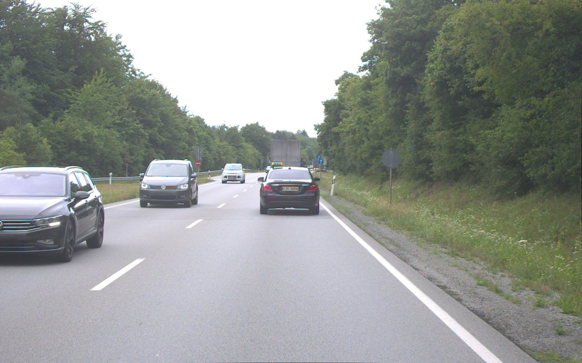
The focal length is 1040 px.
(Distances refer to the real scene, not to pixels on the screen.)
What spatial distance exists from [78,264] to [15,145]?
56.3 m

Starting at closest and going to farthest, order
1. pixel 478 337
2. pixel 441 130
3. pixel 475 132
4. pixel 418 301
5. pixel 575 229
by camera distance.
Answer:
pixel 478 337
pixel 418 301
pixel 575 229
pixel 475 132
pixel 441 130

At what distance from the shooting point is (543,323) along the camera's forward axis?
10.4 metres

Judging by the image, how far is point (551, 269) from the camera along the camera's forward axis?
48.5 ft

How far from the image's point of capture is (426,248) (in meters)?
19.8

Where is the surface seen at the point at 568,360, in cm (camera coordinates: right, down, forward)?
(221, 143, 820)

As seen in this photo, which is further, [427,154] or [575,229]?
[427,154]

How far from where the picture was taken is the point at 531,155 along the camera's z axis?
97.7 ft

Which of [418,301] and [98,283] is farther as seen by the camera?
[98,283]

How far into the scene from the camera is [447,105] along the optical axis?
125 ft

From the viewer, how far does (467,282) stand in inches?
543

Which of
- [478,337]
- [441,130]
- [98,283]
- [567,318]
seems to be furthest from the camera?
[441,130]

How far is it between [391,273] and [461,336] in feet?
17.2

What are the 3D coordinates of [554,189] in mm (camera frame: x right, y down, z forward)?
(6736, 305, 26374)

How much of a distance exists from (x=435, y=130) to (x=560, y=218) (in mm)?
24933

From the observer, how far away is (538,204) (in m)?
27.0

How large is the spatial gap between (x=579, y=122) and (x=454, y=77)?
601 inches

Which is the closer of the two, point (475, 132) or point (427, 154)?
point (475, 132)

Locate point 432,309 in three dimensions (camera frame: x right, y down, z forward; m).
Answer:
(1.51, 1.38, 10.95)

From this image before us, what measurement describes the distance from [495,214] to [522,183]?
1.62 metres

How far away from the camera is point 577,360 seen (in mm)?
8181

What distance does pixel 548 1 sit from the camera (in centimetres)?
2041

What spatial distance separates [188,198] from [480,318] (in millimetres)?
27832
